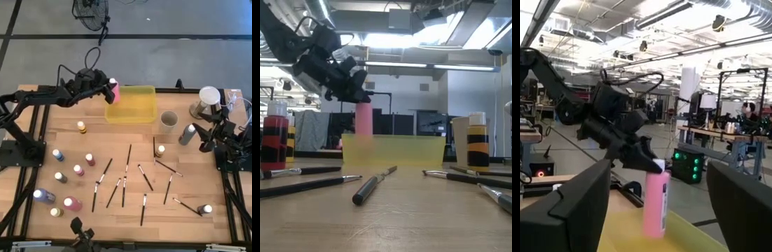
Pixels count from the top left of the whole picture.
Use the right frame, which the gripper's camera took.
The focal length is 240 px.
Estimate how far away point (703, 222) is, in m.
2.489
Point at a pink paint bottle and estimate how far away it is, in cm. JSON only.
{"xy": [656, 201], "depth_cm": 50.2}
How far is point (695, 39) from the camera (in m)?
5.372
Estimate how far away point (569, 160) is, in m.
4.022
